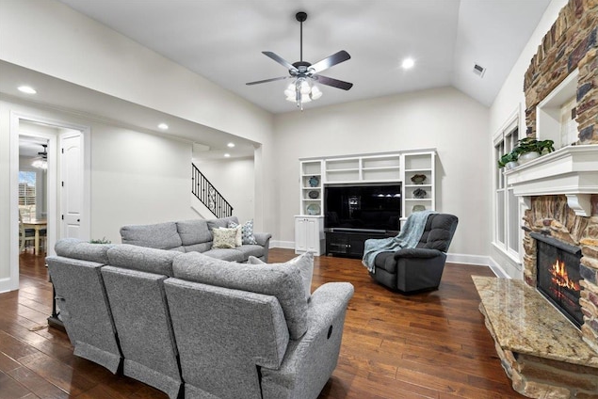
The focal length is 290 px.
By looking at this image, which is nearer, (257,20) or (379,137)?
(257,20)

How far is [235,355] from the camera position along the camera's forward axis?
1.45 meters

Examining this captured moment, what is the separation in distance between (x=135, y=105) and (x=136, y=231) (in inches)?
68.9

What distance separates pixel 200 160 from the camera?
10219 mm

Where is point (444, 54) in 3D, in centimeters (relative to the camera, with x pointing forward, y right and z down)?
(436, 216, -217)

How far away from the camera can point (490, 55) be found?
3756 millimetres

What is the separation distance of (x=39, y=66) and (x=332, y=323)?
3.81m

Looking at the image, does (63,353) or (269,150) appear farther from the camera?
(269,150)

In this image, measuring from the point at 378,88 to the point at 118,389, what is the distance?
5846 mm

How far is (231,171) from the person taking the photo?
10097 millimetres

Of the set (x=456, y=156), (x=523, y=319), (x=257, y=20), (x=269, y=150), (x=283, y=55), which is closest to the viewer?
(x=523, y=319)

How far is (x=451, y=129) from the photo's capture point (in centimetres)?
559

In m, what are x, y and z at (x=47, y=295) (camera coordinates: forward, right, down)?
(3.78, -3.25, 1.25)

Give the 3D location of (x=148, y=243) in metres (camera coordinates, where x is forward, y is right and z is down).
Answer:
(3.94, -2.03, 0.59)

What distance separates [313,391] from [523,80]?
12.7 feet

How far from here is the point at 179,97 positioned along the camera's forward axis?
464 centimetres

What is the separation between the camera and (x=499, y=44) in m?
3.43

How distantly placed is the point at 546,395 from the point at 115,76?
5119 mm

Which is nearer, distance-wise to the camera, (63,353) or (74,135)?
(63,353)

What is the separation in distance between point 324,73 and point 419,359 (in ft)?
14.3

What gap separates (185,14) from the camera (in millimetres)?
3438

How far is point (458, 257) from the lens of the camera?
5530 millimetres

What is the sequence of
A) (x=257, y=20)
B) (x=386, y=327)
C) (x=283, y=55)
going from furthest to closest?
1. (x=283, y=55)
2. (x=257, y=20)
3. (x=386, y=327)
